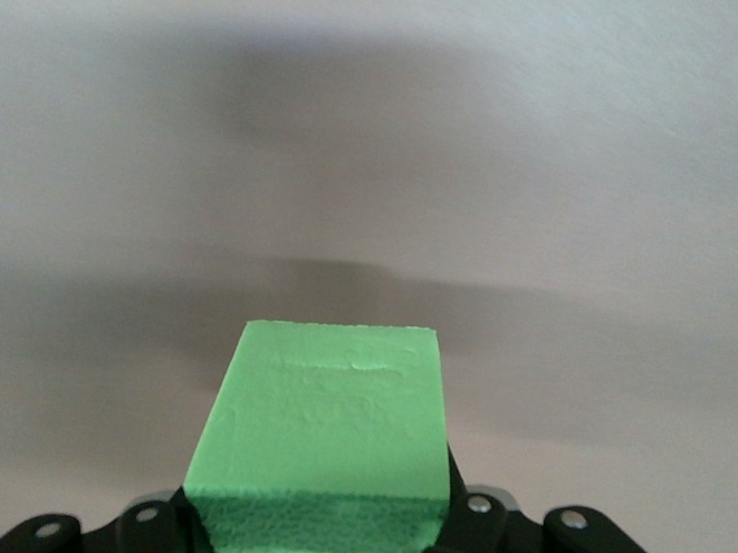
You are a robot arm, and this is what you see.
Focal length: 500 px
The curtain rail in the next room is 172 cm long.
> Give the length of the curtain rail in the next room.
The curtain rail is 172 cm long.
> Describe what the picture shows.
A green, foam-like block sits between black mechanical parts in front of a plain, pale greyish surface.
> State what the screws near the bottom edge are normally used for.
Screws are normally used to fasten parts together.
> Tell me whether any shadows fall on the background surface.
Yes, there are shadows.
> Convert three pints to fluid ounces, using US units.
48 US fluid ounces
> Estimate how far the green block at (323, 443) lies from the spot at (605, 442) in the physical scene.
Straight line: 17.8 centimeters.
